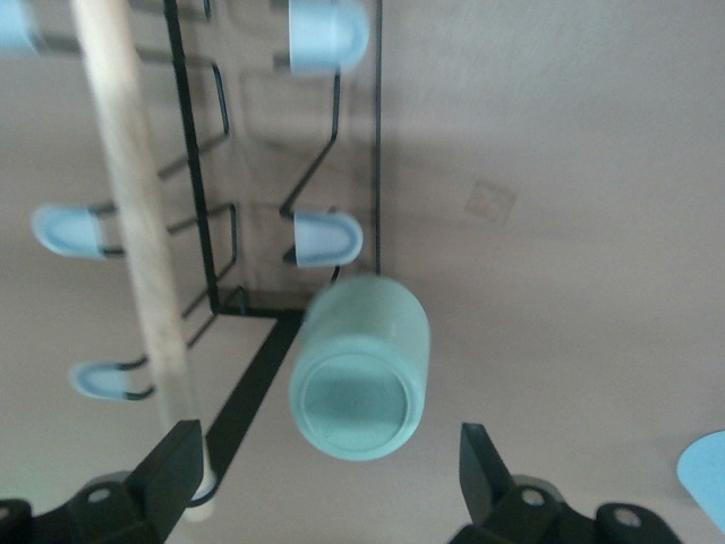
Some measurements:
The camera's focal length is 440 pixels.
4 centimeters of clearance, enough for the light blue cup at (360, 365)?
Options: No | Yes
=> No
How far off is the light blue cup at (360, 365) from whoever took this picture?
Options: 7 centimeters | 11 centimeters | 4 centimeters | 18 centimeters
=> 18 centimeters
